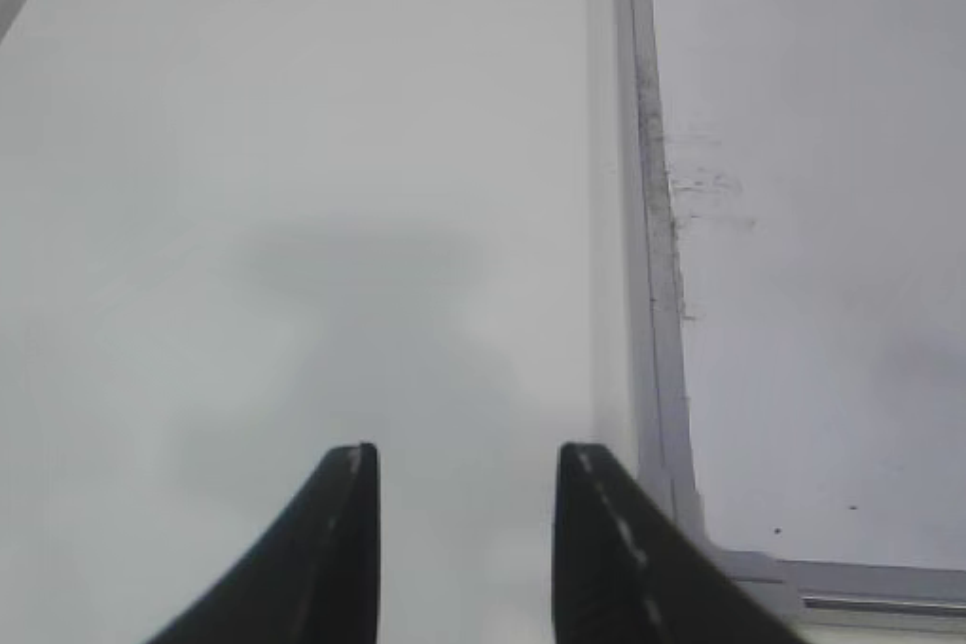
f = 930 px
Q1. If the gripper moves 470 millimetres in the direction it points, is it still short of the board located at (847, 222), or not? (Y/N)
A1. N.

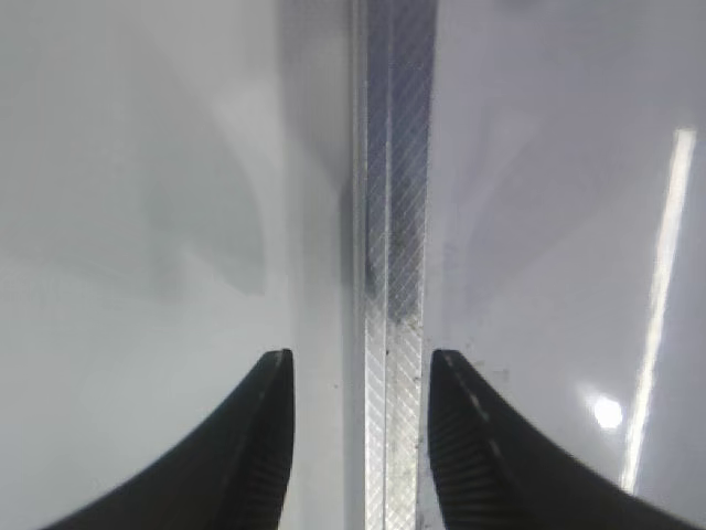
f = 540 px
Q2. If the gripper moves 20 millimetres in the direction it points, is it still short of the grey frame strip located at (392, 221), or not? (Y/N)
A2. Y.

